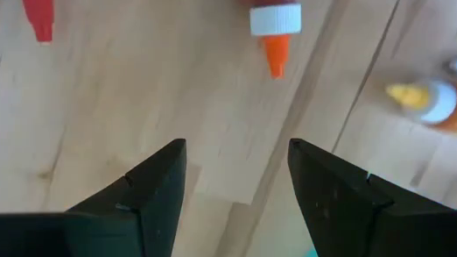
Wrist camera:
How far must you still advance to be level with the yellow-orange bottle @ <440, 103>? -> Roughly 71mm.
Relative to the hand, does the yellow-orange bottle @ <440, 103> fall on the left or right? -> Right, that's it.
